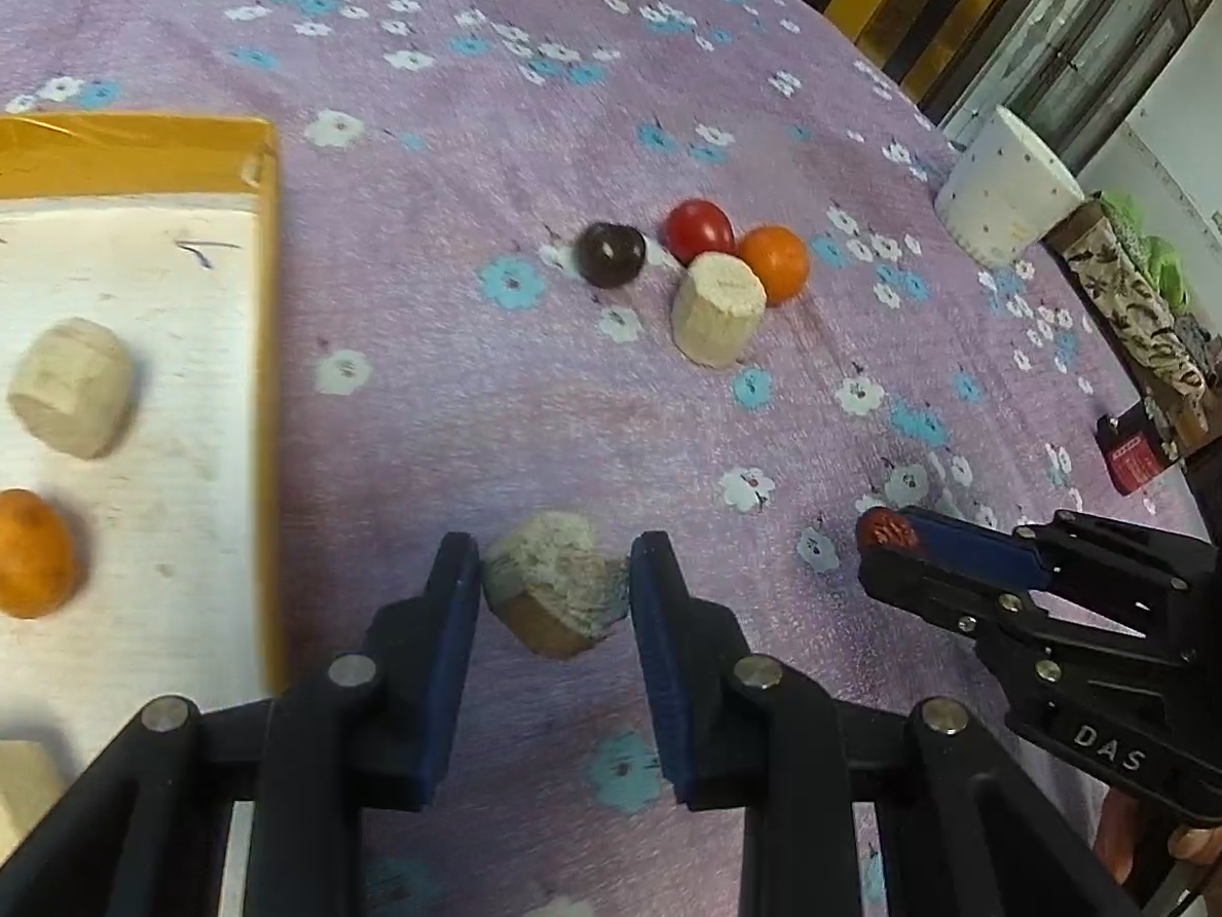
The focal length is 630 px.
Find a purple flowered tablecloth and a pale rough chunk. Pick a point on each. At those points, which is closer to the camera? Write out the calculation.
Purple flowered tablecloth: pixel (459, 171), depth ≈ 25.3 cm
Pale rough chunk: pixel (557, 584), depth ≈ 10.4 cm
Compare the depths: 10.4 < 25.3
Closer: pale rough chunk
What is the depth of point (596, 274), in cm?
23.7
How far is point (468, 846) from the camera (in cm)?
12.5
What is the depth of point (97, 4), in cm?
25.3
